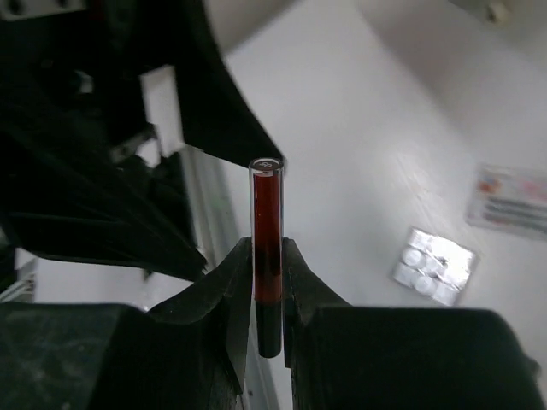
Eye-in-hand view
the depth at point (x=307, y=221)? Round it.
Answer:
The distance from the camera to point (x=307, y=221) is 46 cm.
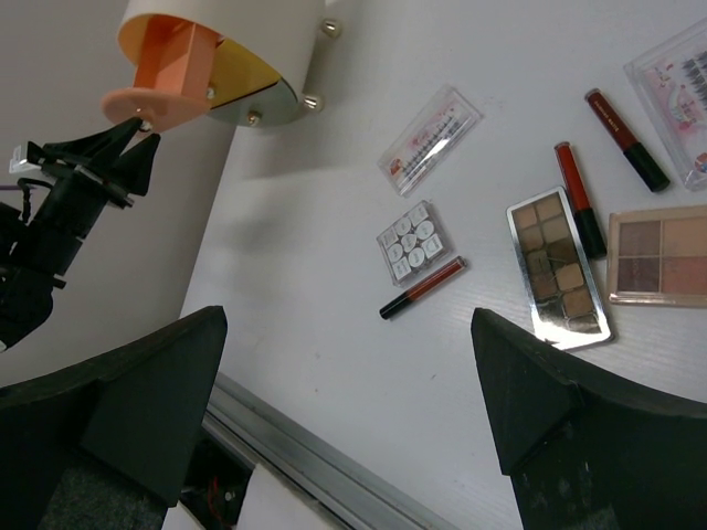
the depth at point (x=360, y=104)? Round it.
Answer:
The distance from the camera to point (x=360, y=104) is 58 cm.
